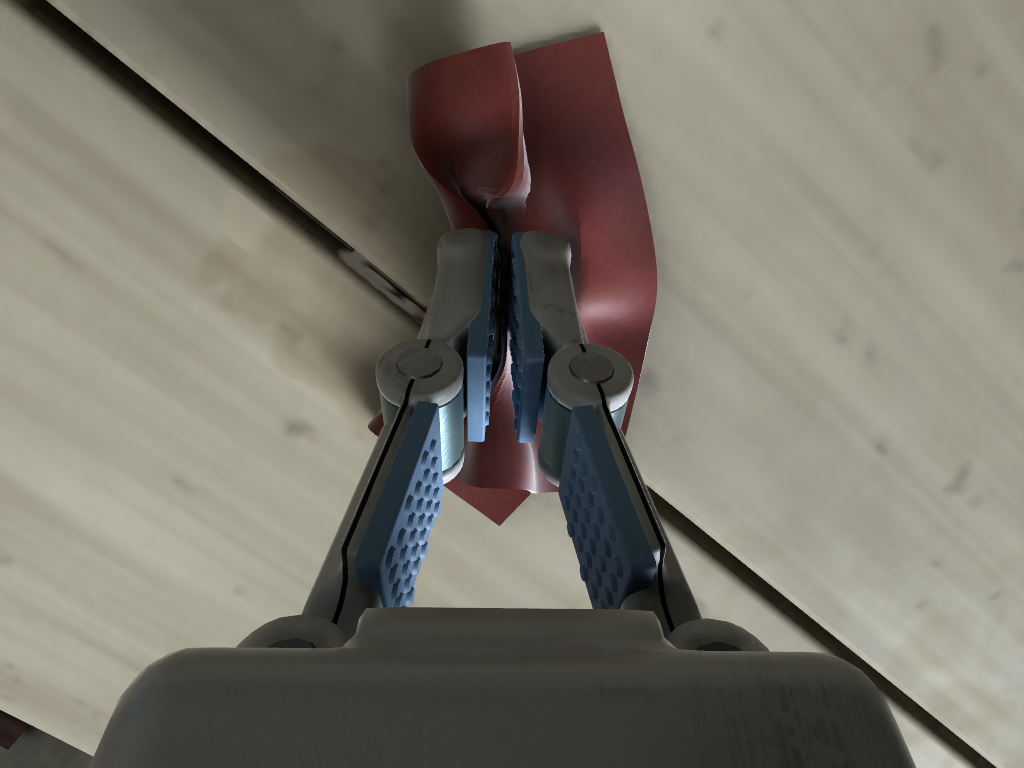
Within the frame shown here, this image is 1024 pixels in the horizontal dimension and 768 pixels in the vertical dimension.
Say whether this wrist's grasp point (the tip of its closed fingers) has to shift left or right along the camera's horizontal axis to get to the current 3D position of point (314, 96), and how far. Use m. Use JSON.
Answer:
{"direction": "left", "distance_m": 0.044}

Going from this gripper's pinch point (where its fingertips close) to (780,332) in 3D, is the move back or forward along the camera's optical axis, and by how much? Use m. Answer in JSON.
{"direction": "forward", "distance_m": 0.024}

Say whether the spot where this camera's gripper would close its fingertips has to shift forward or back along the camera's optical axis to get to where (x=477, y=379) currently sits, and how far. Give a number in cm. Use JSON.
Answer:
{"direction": "back", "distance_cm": 2.6}

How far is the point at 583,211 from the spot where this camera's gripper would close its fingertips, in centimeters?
2.9

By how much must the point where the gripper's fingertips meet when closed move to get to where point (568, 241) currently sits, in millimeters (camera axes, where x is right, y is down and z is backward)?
(15, -17, -6)

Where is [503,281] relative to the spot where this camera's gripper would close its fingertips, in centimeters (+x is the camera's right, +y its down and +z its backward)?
(0.0, -0.8, -0.8)

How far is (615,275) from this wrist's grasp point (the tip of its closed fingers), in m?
0.029

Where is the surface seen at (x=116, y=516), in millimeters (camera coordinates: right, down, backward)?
(-116, 39, -174)

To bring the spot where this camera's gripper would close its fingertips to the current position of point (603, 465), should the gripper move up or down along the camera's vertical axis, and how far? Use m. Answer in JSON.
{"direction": "down", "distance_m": 0.029}

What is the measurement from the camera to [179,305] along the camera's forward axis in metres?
0.154

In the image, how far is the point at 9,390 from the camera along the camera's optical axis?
0.527ft

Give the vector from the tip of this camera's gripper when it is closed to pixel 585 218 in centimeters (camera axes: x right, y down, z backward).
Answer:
(1.9, -2.1, 0.0)

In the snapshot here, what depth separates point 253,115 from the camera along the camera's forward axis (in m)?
0.139

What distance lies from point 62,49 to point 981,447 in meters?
0.257

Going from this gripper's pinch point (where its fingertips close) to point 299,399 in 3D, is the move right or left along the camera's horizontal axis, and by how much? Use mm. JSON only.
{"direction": "left", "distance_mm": 56}

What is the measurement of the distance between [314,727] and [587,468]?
5.3 cm

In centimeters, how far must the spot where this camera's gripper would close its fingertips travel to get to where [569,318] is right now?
2.5

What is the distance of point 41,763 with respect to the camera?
1306mm

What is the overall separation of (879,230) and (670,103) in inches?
2.47

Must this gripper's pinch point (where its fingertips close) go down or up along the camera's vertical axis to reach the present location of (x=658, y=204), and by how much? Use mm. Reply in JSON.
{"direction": "up", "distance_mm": 27}
